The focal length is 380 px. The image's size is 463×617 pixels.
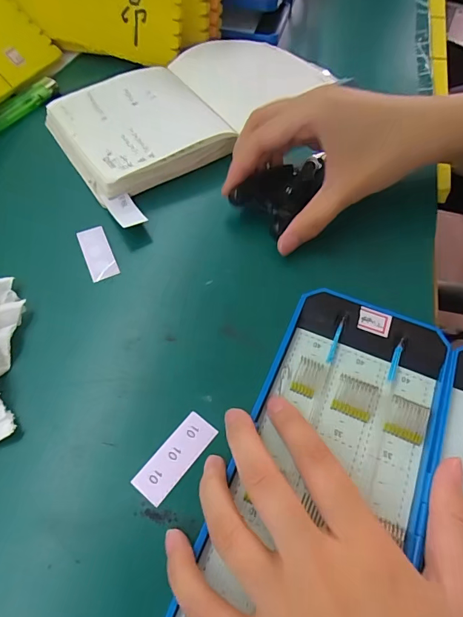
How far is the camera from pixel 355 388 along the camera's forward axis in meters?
0.206

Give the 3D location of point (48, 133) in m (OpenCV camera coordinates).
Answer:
(-0.160, -0.153, 0.331)

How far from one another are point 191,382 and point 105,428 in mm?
52

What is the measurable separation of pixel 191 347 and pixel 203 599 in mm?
123

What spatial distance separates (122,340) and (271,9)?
1.336 feet

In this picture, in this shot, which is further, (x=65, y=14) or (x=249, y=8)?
(x=249, y=8)

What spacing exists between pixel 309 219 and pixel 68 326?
6.60 inches

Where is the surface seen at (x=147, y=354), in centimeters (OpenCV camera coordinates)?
(-5.0, 2.7, 22.7)

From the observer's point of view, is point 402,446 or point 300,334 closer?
point 402,446

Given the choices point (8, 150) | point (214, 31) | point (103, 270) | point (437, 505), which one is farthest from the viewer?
point (214, 31)

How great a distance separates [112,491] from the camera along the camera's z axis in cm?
18.8

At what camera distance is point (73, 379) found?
21.7 centimetres

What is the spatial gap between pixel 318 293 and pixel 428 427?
93 mm

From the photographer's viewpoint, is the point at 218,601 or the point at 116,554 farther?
the point at 116,554

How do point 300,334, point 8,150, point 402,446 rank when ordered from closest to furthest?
point 402,446
point 300,334
point 8,150

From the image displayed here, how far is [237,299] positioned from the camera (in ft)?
0.810

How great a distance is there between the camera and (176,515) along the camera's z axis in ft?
0.598

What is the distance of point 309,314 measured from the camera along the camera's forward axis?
229 millimetres

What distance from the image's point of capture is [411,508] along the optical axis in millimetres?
178

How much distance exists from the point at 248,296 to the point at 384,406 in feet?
0.339

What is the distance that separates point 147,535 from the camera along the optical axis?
0.178 meters

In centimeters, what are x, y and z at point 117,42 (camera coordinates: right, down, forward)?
(-11.2, -26.1, 37.3)

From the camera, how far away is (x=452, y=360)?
211 millimetres
